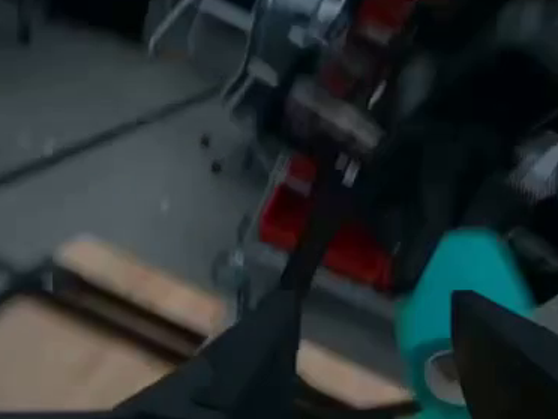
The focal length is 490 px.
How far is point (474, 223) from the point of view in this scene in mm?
206

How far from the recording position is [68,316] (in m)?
0.77

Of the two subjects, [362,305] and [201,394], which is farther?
[362,305]

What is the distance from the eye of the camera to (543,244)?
0.23 m

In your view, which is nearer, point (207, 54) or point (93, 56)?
point (93, 56)

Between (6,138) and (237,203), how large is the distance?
3.935 feet

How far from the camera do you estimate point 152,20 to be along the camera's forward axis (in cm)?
456.7

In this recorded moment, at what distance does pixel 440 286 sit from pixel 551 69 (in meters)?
0.10

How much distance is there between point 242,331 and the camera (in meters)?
0.08

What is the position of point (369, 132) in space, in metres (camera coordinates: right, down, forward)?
(0.041, -0.034, 0.214)

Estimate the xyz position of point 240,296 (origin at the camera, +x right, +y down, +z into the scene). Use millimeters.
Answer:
(-69, 163, 913)

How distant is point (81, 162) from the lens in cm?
265.3

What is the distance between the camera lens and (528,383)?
68 millimetres

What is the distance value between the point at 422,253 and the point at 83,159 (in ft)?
8.96

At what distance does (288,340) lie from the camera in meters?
0.09

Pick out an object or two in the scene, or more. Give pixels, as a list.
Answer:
- bandage [447,314]

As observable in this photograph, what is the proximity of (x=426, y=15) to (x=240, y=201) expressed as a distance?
2.60 metres

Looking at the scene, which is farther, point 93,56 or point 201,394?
point 93,56
